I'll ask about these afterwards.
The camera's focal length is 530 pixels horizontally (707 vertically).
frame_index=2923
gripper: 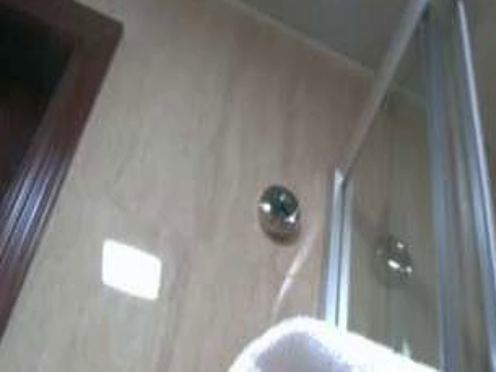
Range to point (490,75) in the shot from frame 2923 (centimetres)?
134 centimetres.
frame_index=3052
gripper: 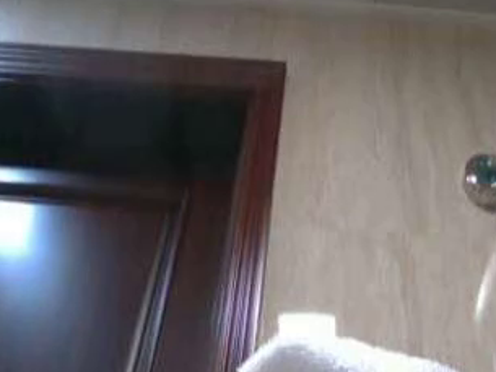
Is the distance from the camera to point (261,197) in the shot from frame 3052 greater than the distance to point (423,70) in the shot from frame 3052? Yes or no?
no
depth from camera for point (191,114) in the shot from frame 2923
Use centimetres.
I'd estimate 126 centimetres.
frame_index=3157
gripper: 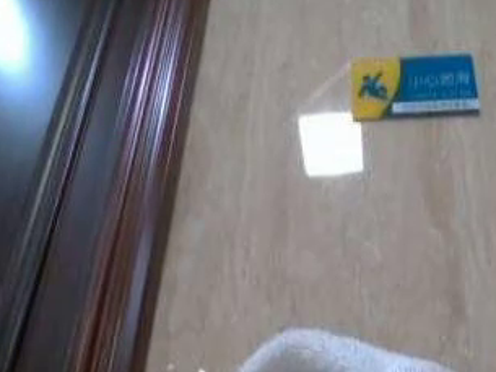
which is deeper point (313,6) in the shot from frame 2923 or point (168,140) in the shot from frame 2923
Looks like point (313,6) in the shot from frame 2923.
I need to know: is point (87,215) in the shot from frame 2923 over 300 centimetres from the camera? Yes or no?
no
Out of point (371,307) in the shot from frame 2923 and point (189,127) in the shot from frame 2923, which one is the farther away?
Looks like point (189,127) in the shot from frame 2923.
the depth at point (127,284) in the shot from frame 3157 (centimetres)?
Somewhere near 44 centimetres.
